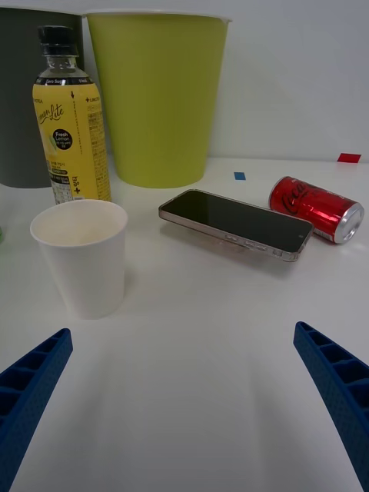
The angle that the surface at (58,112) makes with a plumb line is 0°.
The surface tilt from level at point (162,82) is 82°.
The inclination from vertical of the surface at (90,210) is 10°.
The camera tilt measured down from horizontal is 34°.
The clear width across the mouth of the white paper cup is 6.5 centimeters.
